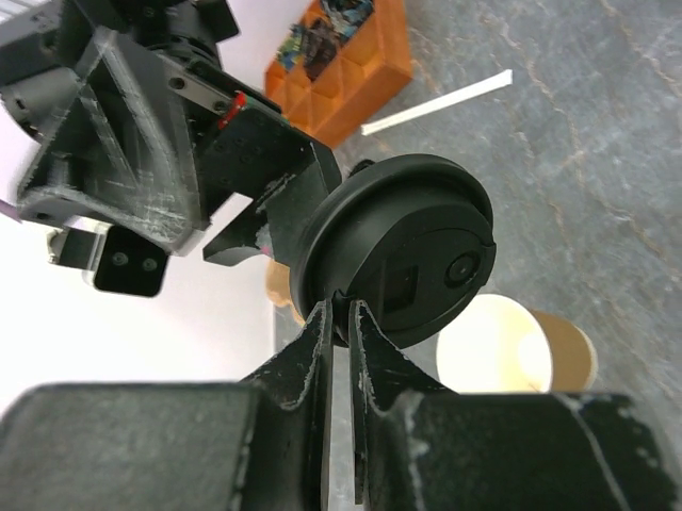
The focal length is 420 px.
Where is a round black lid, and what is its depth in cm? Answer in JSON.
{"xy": [395, 253], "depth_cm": 14.5}
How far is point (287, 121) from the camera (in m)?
0.20
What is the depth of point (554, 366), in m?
0.25
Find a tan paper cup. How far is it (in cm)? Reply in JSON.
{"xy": [500, 343], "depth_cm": 33.7}
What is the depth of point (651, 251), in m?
0.29
